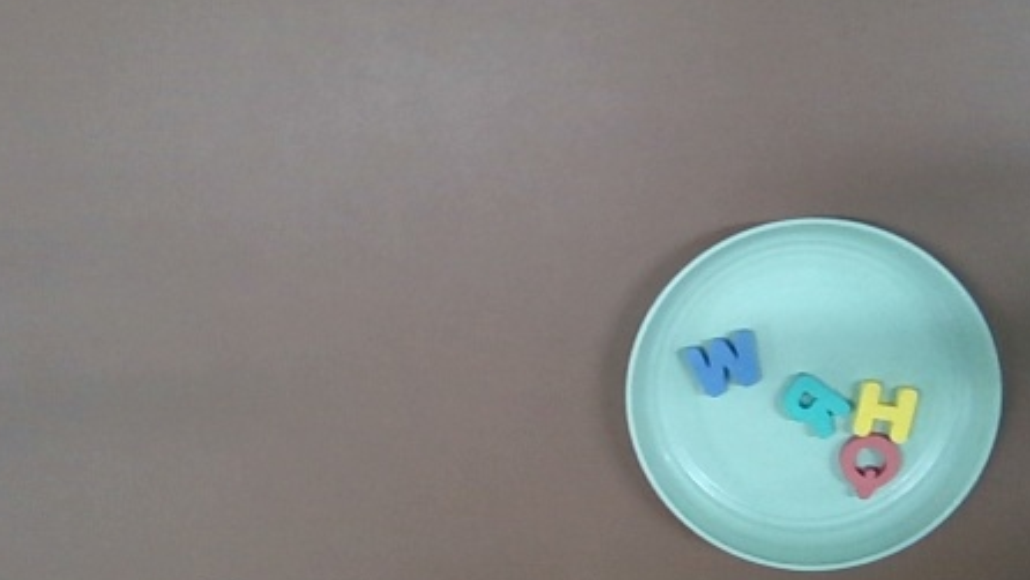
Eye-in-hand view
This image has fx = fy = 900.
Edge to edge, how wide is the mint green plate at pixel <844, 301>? The mint green plate at pixel <844, 301>: about 19.9 cm.
